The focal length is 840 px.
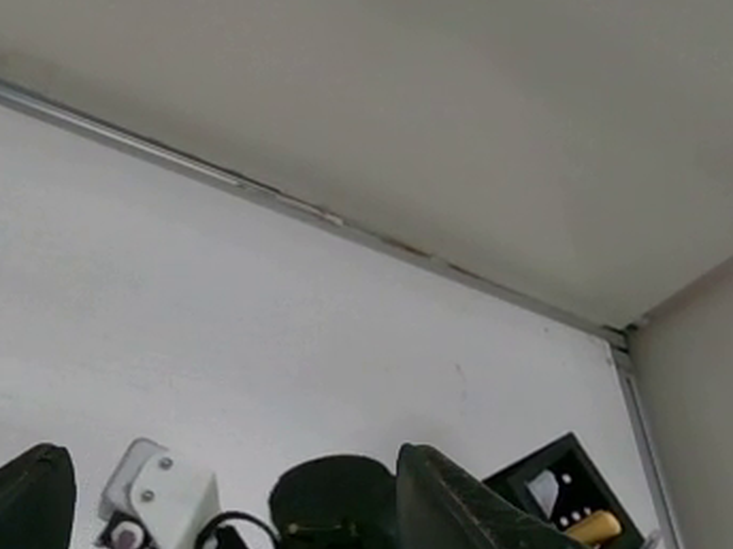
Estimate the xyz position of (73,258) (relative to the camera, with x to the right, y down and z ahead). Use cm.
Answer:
(-23.1, -1.3, 64.2)

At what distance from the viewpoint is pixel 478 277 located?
38.40 inches

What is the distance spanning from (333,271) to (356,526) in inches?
19.56

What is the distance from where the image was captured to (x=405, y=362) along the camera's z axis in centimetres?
80.9

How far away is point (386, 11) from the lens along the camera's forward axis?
27.86 inches

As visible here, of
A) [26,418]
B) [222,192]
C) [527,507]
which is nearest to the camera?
[26,418]

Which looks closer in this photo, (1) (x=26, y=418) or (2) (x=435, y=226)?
(1) (x=26, y=418)

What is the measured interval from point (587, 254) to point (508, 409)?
0.227 meters

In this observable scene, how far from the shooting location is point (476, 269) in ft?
3.226

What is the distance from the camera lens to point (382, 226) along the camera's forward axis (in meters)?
0.910

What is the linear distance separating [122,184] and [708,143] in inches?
22.17

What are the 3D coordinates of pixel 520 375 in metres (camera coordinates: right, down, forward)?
(0.163, 0.109, 0.907)

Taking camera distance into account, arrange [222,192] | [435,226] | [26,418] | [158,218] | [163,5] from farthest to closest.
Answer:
[435,226], [222,192], [158,218], [163,5], [26,418]

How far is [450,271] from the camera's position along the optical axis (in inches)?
37.24

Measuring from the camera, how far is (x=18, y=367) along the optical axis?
1.837 feet

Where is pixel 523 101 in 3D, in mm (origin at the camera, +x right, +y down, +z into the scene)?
(140, -155, 801)

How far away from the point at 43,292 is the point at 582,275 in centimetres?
63.8

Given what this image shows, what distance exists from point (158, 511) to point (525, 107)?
0.558 meters

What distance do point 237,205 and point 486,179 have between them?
0.256 m

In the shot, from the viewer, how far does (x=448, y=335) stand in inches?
34.34

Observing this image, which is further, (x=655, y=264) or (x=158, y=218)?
(x=655, y=264)

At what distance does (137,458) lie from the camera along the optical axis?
0.390m

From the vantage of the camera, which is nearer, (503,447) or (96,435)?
(96,435)
